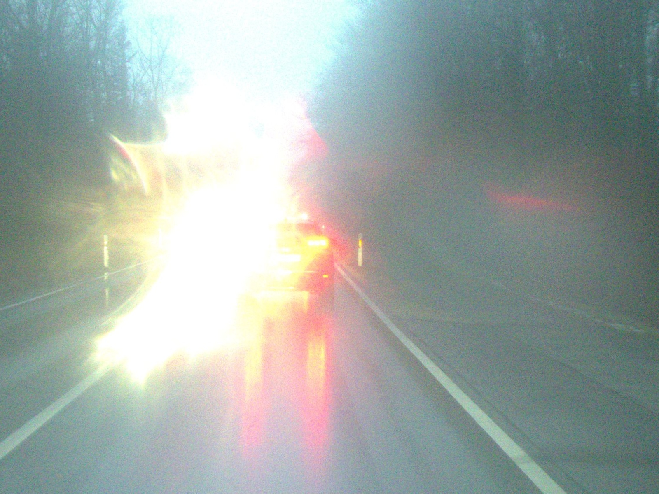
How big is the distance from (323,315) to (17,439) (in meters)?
14.5

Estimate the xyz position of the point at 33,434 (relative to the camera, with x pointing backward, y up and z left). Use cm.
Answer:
(-996, -132, 210)

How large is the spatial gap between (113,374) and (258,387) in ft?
33.4

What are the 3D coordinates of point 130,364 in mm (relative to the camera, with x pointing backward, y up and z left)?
(-14995, -1244, 2122)

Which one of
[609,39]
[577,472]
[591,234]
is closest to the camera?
[577,472]

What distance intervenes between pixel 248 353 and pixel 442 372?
9.76 metres

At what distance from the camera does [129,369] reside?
575 inches

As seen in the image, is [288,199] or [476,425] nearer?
[476,425]

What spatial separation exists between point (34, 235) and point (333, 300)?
39188 mm

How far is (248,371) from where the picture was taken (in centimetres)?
2386

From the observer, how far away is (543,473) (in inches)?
344

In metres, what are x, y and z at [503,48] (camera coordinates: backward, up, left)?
(-54.60, 7.61, -6.71)

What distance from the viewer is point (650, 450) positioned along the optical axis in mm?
9932

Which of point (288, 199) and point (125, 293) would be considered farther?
point (125, 293)

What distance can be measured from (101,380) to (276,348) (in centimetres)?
1044

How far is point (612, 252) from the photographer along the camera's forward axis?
1619 inches

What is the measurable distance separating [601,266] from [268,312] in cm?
2108

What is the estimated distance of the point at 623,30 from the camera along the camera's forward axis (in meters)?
32.0

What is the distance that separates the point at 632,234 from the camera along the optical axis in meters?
39.0

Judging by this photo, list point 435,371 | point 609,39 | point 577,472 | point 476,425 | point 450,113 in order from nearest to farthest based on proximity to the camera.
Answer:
point 577,472 < point 476,425 < point 435,371 < point 609,39 < point 450,113

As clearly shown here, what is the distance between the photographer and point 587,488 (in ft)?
26.1

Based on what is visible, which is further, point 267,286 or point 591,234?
point 591,234

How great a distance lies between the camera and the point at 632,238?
128 feet
